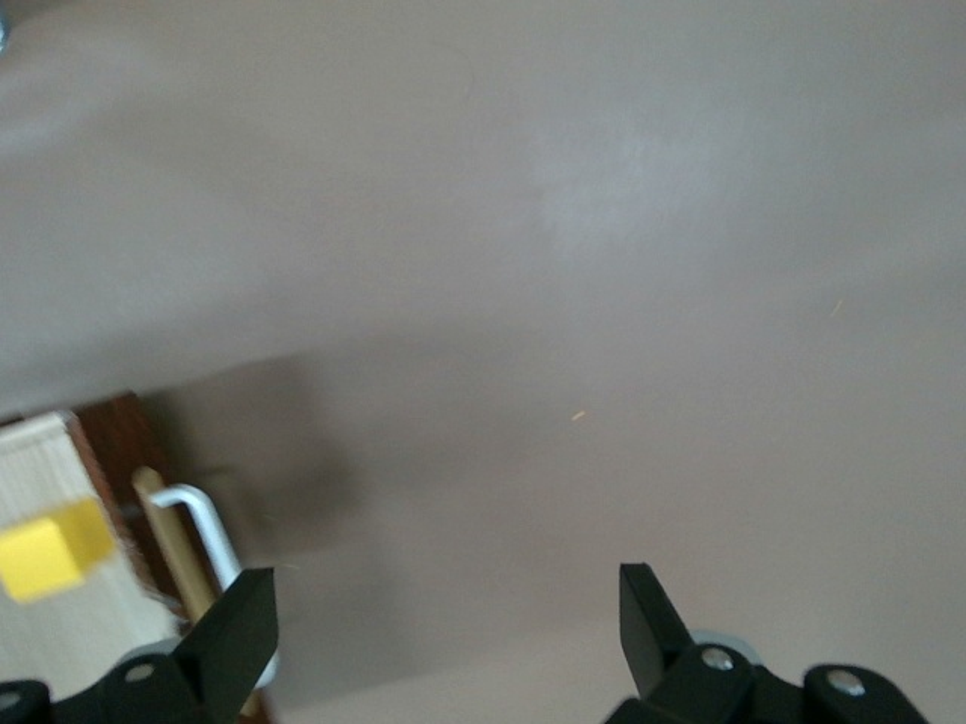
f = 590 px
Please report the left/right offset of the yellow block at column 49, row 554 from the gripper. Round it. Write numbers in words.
twenty-nine centimetres to the left
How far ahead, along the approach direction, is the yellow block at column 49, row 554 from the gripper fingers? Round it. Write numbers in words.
twenty-three centimetres
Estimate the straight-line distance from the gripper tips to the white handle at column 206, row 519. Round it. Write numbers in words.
thirty-three centimetres
